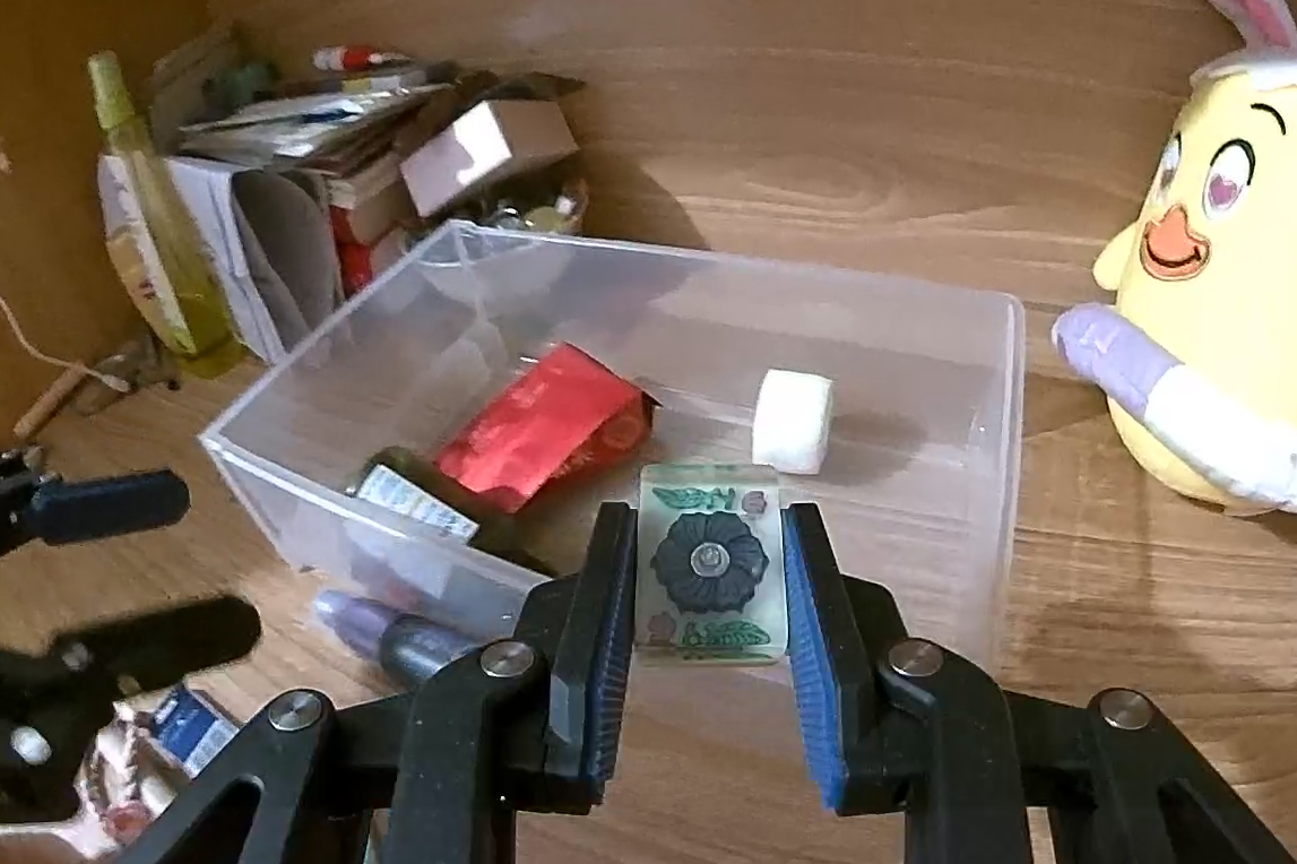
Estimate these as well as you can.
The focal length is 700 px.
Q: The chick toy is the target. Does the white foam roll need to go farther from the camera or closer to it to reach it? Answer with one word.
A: closer
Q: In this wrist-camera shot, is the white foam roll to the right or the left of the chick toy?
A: left
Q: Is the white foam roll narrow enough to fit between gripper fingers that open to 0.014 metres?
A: no
